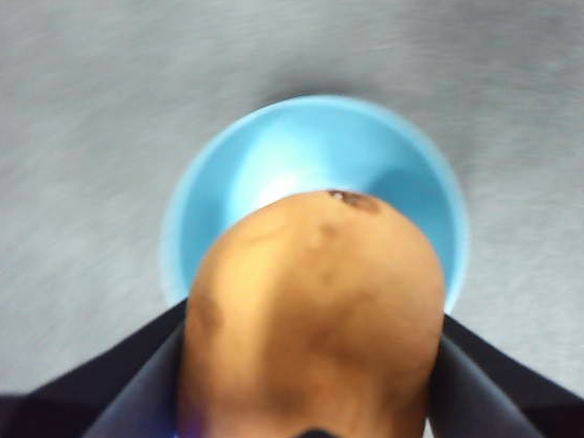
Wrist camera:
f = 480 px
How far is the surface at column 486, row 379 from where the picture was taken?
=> 3.4in
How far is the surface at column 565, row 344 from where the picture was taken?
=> 9.9in
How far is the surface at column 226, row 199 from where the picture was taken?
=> 8.7in
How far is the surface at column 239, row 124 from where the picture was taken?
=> 7.6in
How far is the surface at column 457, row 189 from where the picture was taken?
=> 9.7in
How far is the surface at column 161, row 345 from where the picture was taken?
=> 3.9in
